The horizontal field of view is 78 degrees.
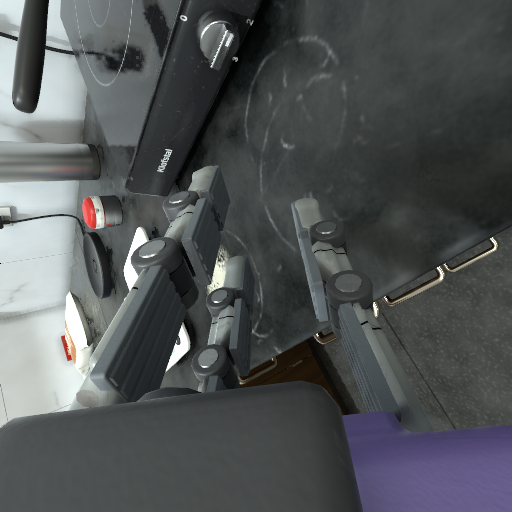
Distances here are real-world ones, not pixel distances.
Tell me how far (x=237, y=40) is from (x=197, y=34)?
0.102 ft

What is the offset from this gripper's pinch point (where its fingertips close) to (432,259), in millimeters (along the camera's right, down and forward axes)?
(101, 8, 38)

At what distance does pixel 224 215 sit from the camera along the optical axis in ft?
0.471

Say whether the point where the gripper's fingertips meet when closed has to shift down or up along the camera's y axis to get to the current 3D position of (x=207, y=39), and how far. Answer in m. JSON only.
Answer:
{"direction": "up", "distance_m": 0.161}

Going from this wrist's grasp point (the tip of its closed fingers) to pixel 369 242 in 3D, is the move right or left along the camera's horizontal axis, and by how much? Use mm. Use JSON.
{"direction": "right", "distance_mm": 74}

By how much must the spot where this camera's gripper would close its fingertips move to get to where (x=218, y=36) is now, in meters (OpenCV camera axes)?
(-0.034, -0.161, 0.087)

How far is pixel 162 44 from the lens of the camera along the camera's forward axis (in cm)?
26.3

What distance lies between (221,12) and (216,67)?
3.6 cm

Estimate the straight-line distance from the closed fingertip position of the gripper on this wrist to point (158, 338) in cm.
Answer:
8.3

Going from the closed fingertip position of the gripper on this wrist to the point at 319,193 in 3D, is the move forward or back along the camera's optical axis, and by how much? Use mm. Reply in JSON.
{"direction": "forward", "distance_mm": 94}

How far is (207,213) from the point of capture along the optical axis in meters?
0.118

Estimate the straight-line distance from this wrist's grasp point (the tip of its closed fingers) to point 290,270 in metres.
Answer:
0.138

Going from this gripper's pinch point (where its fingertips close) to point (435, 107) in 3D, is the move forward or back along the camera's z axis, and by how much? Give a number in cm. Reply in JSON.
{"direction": "forward", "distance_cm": 2.2}

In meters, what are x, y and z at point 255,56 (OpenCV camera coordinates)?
(0.000, -0.172, 0.274)

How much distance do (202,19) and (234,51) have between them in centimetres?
3.2

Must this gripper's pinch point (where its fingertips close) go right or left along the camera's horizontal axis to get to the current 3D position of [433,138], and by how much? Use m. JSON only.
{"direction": "right", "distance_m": 0.095}

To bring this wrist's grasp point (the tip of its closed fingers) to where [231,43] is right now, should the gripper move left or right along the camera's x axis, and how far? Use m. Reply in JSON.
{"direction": "left", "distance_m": 0.024}

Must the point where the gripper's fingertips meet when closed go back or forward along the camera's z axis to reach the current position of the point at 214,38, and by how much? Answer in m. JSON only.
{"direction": "forward", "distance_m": 0.090}

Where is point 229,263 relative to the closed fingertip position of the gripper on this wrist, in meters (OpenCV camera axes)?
(-0.020, 0.010, 0.023)

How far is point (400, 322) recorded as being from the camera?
1045mm
